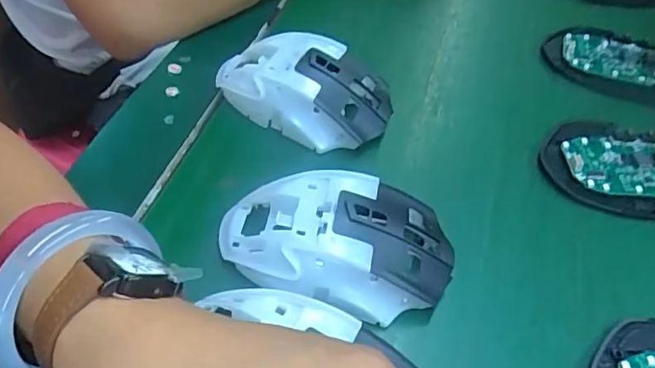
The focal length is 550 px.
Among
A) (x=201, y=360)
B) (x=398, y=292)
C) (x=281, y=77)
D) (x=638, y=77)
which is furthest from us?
(x=638, y=77)

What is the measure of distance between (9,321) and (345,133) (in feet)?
0.689

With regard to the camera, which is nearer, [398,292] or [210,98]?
[398,292]

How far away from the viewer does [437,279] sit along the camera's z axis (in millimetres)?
276

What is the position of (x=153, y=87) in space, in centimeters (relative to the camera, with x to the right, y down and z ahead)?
(-11.8, -6.5, 36.1)

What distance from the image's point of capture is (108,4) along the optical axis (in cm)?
34.4

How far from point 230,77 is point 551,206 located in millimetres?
213

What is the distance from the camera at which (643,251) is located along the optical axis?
31.4cm

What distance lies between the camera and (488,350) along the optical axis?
27.1cm

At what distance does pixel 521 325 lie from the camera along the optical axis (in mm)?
280

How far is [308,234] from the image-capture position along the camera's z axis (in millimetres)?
265

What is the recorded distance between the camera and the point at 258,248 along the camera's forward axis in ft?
0.900

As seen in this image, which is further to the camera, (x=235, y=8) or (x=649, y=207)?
(x=235, y=8)

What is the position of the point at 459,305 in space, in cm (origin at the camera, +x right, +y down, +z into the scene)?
(6.5, 6.0, 27.9)

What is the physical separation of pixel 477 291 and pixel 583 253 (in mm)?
68

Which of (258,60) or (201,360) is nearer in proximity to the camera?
(201,360)

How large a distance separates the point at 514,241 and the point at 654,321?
0.073 m

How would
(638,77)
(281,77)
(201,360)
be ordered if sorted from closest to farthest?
(201,360), (281,77), (638,77)

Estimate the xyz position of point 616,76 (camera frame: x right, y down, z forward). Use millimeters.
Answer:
(205, -77, 403)

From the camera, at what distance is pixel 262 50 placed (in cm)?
35.3

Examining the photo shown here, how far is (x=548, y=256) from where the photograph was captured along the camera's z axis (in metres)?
0.306

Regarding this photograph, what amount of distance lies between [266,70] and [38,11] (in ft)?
1.066

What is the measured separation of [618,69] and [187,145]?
0.309 metres
